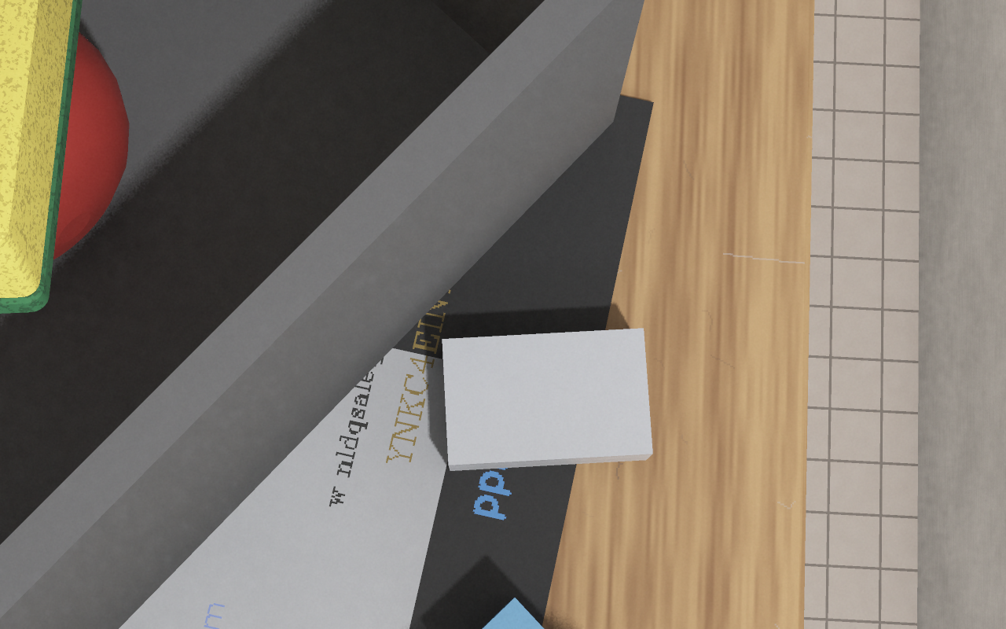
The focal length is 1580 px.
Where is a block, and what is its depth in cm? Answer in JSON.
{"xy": [546, 399], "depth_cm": 43.0}
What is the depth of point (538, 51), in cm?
34.1
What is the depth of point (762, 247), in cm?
45.9
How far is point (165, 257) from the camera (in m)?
0.452
